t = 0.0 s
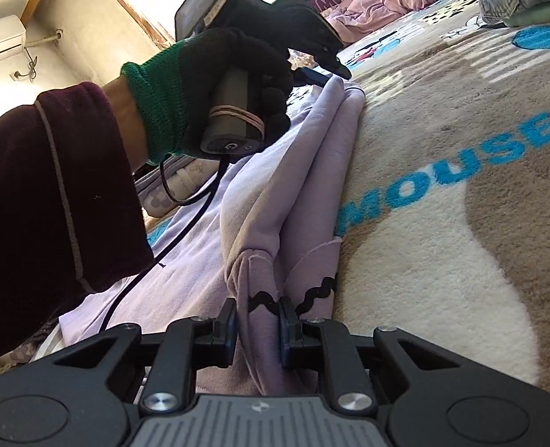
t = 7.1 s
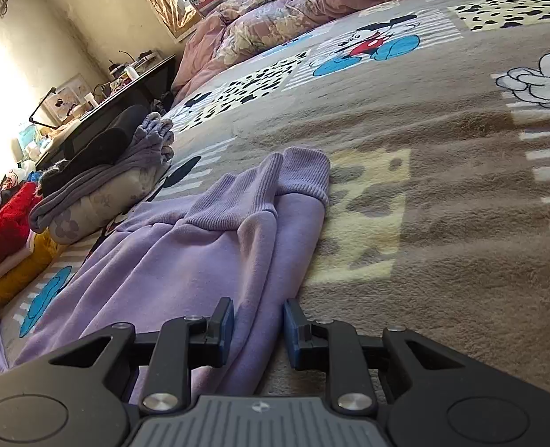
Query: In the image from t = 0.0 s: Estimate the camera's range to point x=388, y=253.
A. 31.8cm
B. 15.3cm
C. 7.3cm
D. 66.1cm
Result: B
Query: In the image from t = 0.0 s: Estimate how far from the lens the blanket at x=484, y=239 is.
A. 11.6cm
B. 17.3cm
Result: A
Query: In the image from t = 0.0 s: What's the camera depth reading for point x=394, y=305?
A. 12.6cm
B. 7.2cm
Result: A
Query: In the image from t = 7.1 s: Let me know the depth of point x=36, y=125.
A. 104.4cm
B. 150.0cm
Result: B
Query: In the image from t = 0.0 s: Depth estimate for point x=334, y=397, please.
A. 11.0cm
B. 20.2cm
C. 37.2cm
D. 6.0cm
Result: D
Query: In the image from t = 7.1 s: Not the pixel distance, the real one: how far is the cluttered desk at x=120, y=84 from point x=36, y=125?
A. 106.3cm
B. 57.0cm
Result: B
